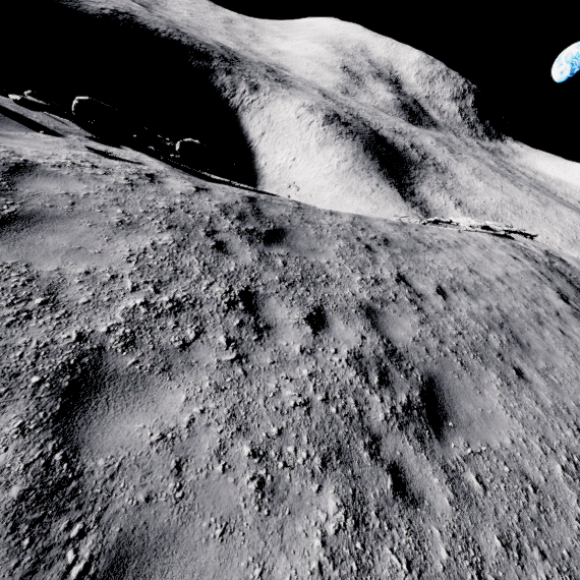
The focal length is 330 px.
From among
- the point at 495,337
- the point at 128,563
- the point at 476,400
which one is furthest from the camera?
the point at 495,337

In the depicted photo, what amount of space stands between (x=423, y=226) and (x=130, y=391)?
42.3ft

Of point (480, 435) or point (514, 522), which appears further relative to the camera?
point (480, 435)

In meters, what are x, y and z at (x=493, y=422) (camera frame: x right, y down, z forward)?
(2.85, 1.86, 4.42)

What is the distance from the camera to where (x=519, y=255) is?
15.0 meters

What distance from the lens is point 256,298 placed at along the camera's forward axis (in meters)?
4.66

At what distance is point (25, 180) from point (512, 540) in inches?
292

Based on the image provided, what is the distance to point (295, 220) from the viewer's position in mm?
7733

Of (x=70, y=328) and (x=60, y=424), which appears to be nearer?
(x=60, y=424)

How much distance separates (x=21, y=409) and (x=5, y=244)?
2187mm

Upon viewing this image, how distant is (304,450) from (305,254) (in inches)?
159

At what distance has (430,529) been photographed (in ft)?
9.52

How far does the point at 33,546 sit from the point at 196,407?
1.33m

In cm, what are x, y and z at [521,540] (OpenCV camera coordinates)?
(234, 253, 314)

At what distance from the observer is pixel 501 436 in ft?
14.0

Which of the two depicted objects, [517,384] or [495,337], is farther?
[495,337]

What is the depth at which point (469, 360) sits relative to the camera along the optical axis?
18.0 feet

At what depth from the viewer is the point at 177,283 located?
4293 mm

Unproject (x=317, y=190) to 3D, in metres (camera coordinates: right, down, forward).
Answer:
(5.70, -19.69, 65.04)

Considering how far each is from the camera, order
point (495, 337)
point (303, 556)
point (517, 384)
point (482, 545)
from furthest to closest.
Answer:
1. point (495, 337)
2. point (517, 384)
3. point (482, 545)
4. point (303, 556)

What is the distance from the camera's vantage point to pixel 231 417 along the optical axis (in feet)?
10.1

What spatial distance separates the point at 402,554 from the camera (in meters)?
2.65

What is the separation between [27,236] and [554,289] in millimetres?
15209
